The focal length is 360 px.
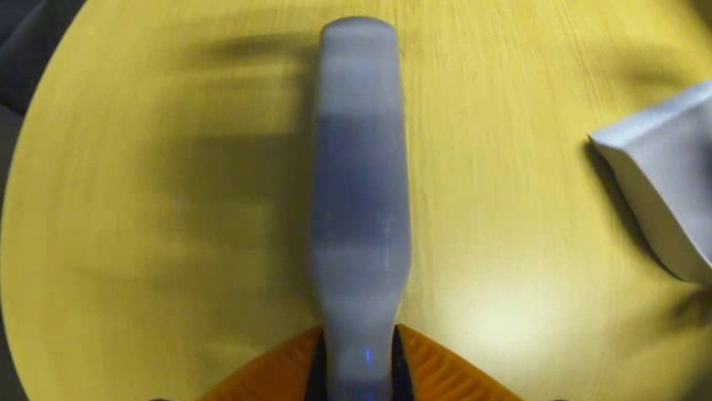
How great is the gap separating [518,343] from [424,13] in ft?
0.749

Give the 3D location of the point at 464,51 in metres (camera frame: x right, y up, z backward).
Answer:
(0.066, 0.102, -0.188)

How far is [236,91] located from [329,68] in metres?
0.073

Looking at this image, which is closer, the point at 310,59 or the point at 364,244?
the point at 364,244

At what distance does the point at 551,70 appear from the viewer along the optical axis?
0.607ft

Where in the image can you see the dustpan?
[703,193]

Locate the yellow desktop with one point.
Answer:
(164,167)

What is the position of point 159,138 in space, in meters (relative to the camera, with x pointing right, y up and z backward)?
(-0.113, 0.038, -0.177)

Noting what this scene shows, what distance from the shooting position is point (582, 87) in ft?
0.599

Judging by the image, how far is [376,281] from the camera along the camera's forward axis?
119mm

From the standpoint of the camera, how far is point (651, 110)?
0.172 meters

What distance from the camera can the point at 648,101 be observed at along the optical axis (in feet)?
0.589

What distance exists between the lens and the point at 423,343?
127mm

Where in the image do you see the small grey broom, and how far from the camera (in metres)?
(357, 178), 0.126 metres

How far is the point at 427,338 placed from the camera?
130mm

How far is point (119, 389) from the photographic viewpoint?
149mm

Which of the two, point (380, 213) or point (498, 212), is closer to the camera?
point (380, 213)

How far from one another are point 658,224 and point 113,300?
31.2cm

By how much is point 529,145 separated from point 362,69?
10.6 cm
